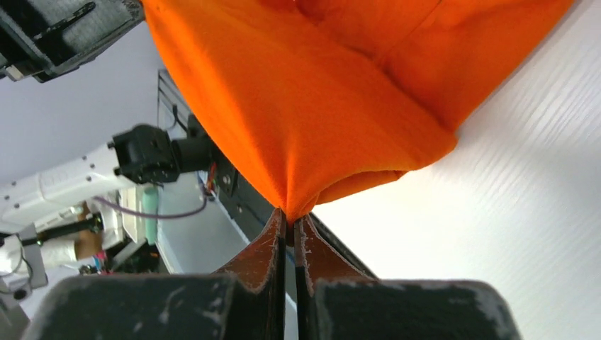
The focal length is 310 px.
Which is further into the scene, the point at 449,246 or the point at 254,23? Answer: The point at 449,246.
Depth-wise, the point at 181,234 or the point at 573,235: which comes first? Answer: The point at 573,235.
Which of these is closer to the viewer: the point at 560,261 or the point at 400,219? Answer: The point at 560,261.
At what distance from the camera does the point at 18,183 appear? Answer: About 17 inches.
